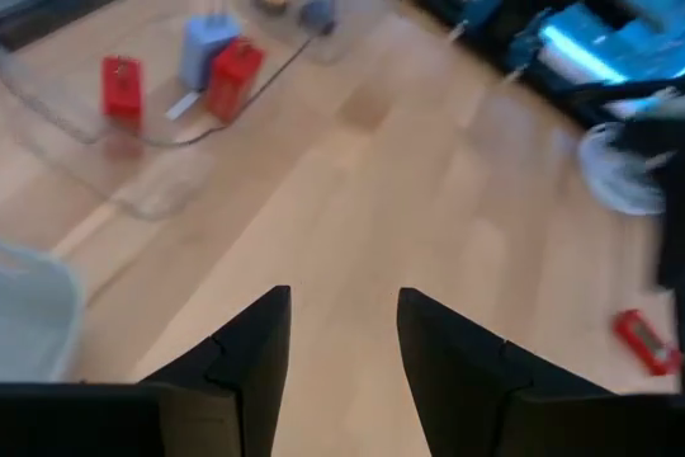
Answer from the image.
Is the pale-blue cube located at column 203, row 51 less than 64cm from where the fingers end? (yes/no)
Yes
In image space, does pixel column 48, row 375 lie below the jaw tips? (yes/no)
Yes
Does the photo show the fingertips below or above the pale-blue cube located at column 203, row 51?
Below
